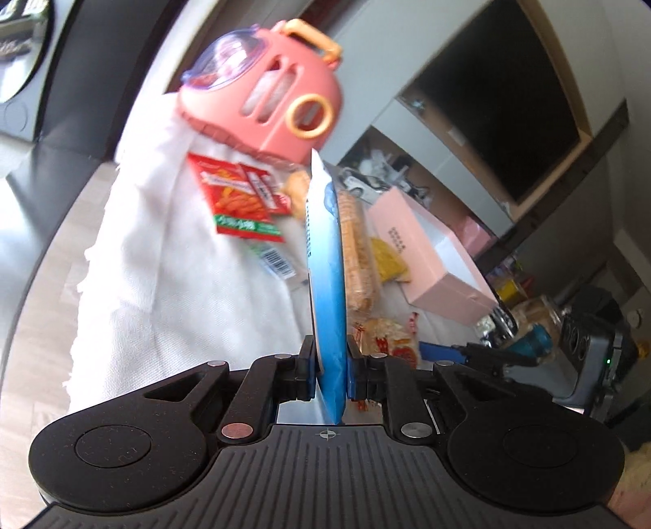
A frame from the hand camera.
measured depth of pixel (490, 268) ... 2.9 meters
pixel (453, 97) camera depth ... 1.5 meters
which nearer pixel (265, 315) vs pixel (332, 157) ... pixel (265, 315)
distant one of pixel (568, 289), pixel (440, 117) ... pixel (568, 289)
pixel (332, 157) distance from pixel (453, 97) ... 0.8 meters
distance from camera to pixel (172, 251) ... 0.2 meters
